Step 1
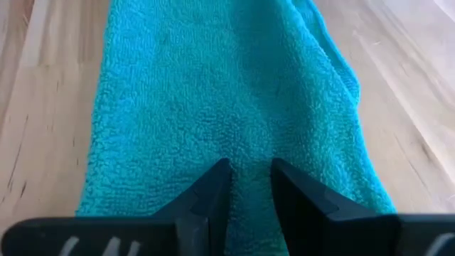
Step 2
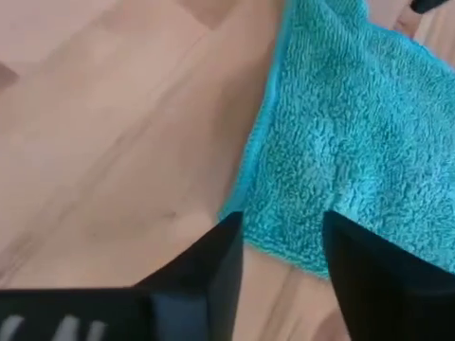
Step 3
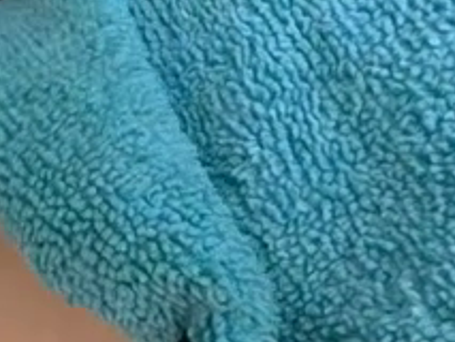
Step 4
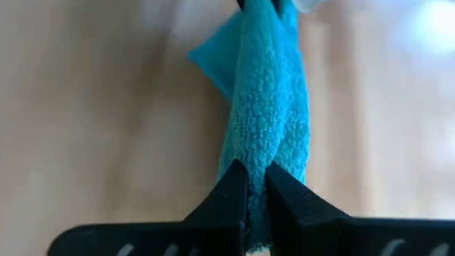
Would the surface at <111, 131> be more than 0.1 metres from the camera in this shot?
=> Yes.
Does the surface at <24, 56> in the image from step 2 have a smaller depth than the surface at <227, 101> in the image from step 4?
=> Yes.
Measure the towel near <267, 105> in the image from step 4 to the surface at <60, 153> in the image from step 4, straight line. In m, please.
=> 0.104 metres.
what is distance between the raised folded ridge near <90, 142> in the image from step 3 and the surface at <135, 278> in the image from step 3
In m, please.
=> 0.027 metres.
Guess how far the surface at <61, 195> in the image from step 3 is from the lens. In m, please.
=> 0.116 metres.
